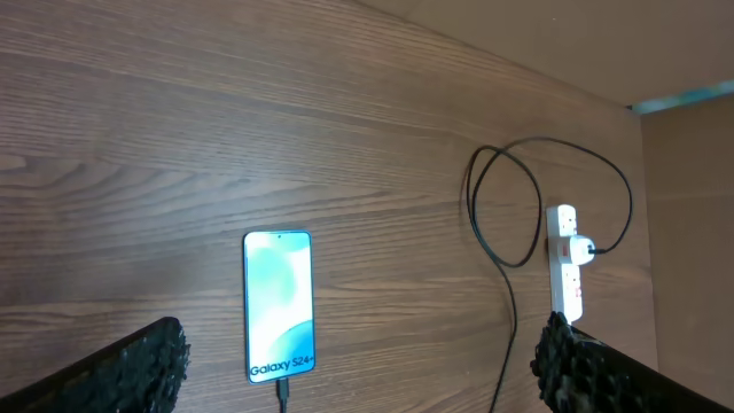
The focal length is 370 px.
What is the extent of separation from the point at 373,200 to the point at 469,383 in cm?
31.5

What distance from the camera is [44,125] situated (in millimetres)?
321

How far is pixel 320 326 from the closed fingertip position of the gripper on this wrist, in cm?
36.4

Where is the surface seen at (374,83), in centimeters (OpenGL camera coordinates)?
(0.9, 16.9, -50.9)

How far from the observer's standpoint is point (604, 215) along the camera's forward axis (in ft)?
2.62

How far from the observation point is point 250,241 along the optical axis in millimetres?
397

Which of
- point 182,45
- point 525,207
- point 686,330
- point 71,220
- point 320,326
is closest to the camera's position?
point 71,220

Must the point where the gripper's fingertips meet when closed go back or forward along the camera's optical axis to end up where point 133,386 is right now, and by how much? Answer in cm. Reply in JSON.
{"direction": "back", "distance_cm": 1.9}

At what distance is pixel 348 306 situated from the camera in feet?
1.50

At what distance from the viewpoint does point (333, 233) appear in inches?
17.98

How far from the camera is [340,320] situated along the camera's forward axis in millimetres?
452

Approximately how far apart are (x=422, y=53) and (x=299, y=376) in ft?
1.56

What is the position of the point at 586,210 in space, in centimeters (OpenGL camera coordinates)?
(45.0, -0.7, -76.2)

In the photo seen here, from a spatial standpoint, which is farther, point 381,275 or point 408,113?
point 408,113

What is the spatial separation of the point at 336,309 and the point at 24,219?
0.31m

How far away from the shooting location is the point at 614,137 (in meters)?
0.85

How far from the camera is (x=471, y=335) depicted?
0.56m

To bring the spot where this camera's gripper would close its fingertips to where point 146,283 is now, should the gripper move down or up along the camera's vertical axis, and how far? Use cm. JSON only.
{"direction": "down", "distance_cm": 3.9}

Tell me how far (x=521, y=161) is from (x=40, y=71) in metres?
0.66

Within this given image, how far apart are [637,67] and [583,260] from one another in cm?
38.9

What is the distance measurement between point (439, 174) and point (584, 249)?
0.30 m

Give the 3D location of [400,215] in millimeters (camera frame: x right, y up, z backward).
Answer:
(45, -11, -513)

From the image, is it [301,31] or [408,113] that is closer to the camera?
[301,31]

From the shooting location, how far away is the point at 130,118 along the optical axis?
1.164ft

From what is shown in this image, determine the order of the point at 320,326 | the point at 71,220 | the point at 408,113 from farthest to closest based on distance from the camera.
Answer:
1. the point at 408,113
2. the point at 320,326
3. the point at 71,220

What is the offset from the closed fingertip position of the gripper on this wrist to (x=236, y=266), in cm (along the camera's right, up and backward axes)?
(-13.8, -2.9, -30.0)

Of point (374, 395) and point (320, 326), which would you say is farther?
point (374, 395)
